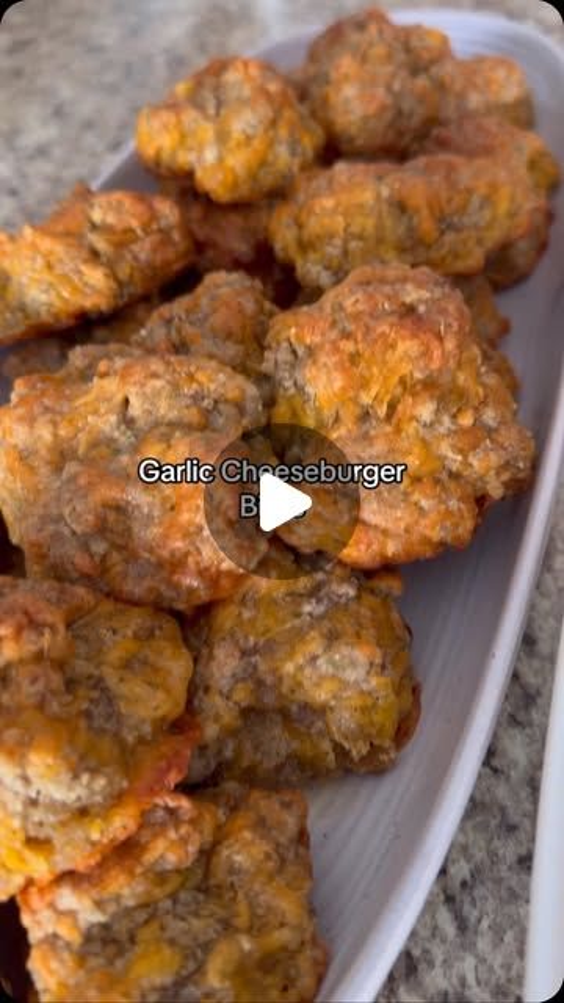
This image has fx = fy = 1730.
the baked cheese ball at (x=401, y=406) broader than 0.1m
True or false?
=> false
Quick one: depth of the baked cheese ball at (x=401, y=406), in meters? Leave out the unit.
=> 0.279
